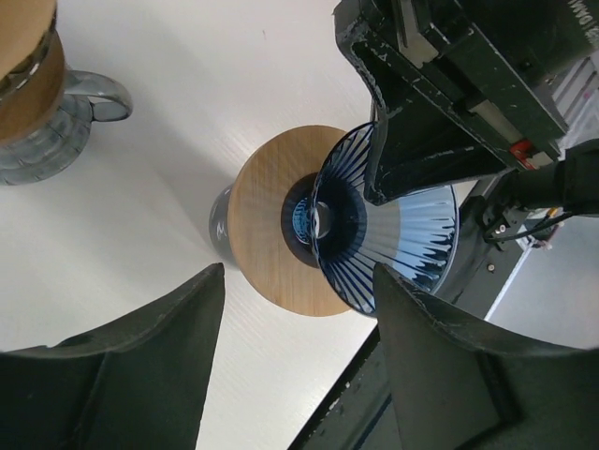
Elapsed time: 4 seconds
Question: Depth to the point at [154, 249], please. Answer in m. A rough figure will do.
Answer: 0.32

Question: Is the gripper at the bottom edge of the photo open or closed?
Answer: It is open.

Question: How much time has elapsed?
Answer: 4 seconds have elapsed.

Question: How far back from the lens is the dripper @ [412, 239] (m)? A rough figure will do.
Answer: 0.20

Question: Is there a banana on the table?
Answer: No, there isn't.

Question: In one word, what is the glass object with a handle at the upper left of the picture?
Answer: Mug

